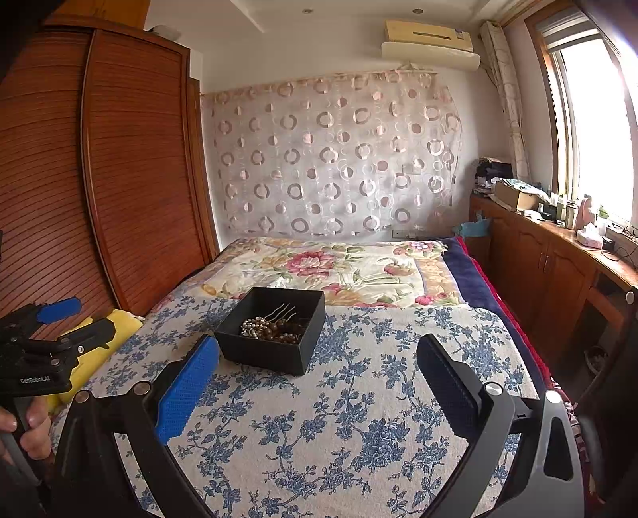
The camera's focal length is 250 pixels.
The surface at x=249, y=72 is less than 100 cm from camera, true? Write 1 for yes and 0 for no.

0

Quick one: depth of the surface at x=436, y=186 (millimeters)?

approximately 1878 mm

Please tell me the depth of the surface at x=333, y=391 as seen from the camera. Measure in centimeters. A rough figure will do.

approximately 27 cm

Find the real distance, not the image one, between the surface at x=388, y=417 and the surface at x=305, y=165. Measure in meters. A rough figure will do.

approximately 2.09 m

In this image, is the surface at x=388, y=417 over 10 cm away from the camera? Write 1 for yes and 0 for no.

1

